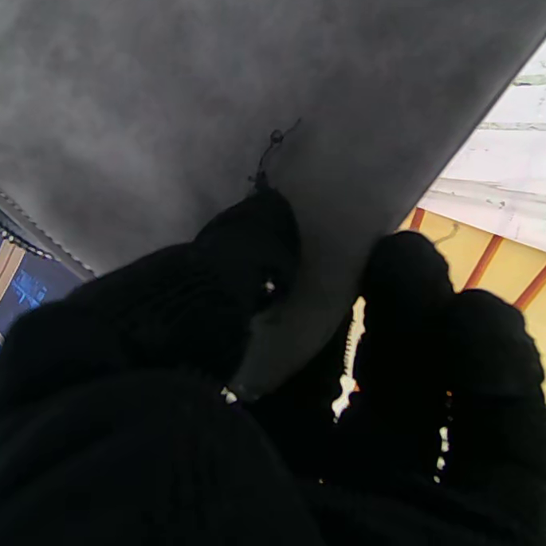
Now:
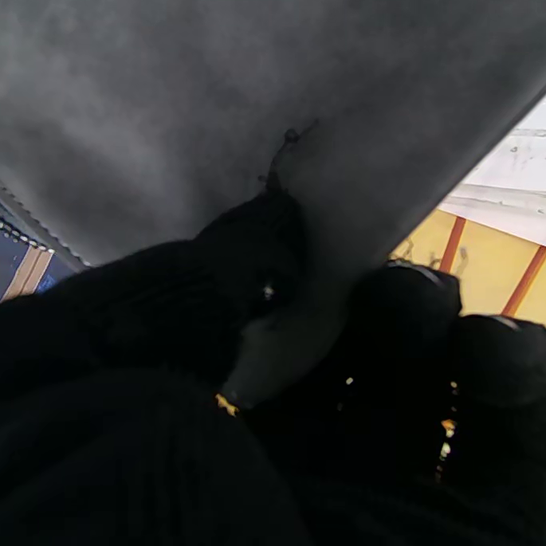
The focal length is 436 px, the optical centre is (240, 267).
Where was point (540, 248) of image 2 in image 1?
[493, 237]
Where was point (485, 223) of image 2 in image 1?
[444, 214]
